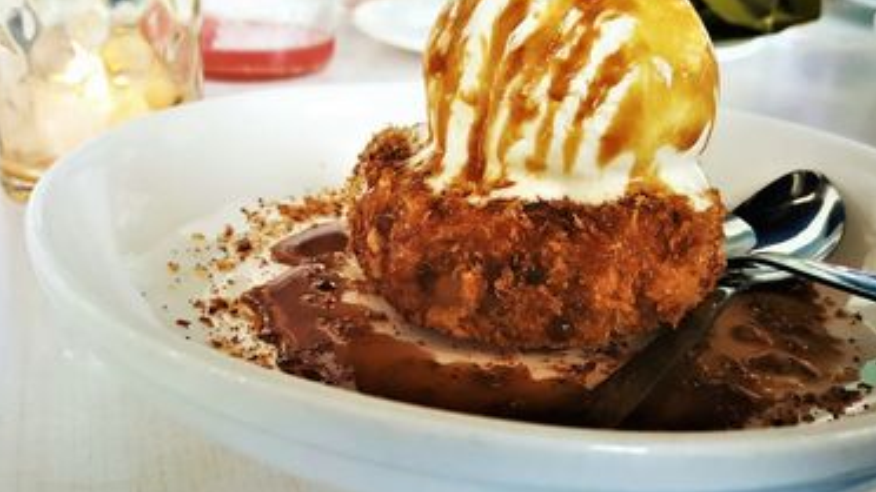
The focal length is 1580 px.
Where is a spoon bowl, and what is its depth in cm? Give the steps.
Position in the image: (787, 222)
Edge pixels: (724, 250), (839, 198)
Size in the image = sqrt((839 - 724)**2 + (250 - 198)**2) = 126 px
True size ~ 2.9 cm
Depth = focal length * true size / size in the image = 1580 * 2.9 / 126 = 36.4 cm
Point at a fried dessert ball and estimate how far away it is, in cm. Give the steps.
Position in the image: (528, 255)
Edge pixels: (349, 227), (717, 278)
Size in the image = sqrt((717 - 349)**2 + (278 - 227)**2) = 372 px
True size ~ 7.7 cm
Depth = focal length * true size / size in the image = 1580 * 7.7 / 372 = 32.7 cm
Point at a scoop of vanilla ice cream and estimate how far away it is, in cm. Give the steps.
Position in the image: (568, 78)
Edge pixels: (427, 85), (717, 69)
Size in the image = sqrt((717 - 427)**2 + (85 - 69)**2) = 290 px
True size ~ 6.1 cm
Depth = focal length * true size / size in the image = 1580 * 6.1 / 290 = 33.2 cm
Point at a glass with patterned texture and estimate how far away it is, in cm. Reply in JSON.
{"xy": [81, 24], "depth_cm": 43.7}
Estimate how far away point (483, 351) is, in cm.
32.1
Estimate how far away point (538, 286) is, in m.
0.321
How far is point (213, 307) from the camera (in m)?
0.334
